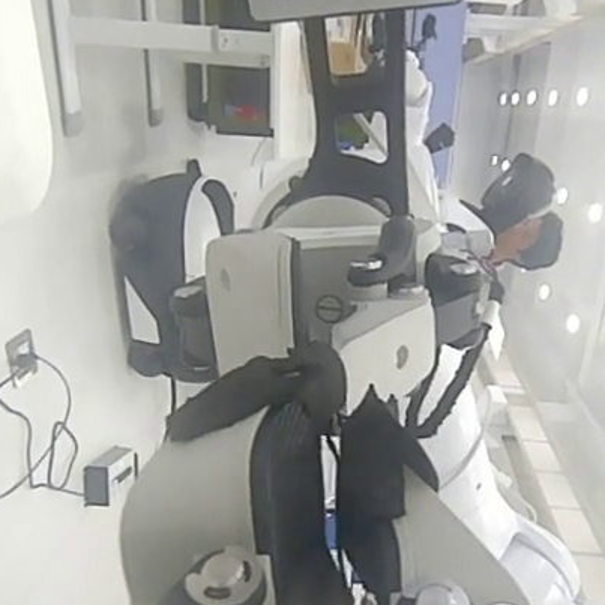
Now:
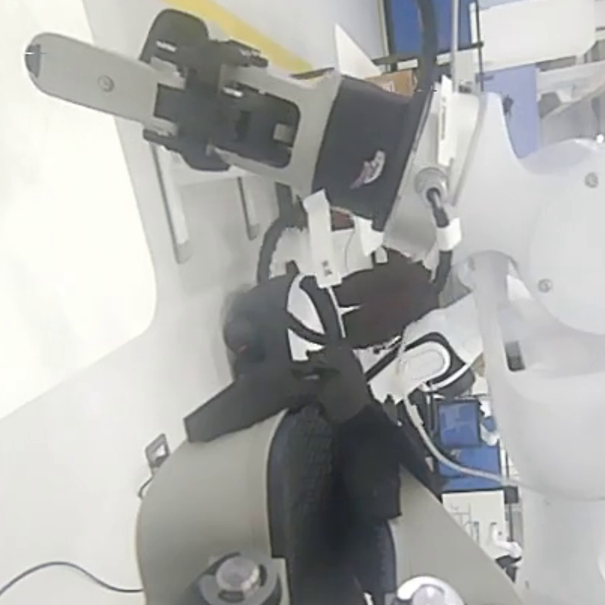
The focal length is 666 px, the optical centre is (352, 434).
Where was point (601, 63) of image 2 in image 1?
[528, 19]
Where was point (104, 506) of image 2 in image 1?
out of view
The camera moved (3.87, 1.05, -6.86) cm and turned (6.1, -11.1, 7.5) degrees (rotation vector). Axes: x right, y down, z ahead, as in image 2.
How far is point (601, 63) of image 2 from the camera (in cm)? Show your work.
Match in image 1: (528, 19)
Lens distortion: small
Corrected for the turn = (528, 19) rotated by (-6.1, 11.1, -7.5) degrees = (606, 62)
Shift in x = 606 - 601 = 5 px, too small to triangulate
Depth ≈ 656.6 cm
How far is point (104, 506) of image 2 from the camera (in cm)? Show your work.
Match in image 1: out of view, so can't triangulate
Depth ≈ 164.2 cm
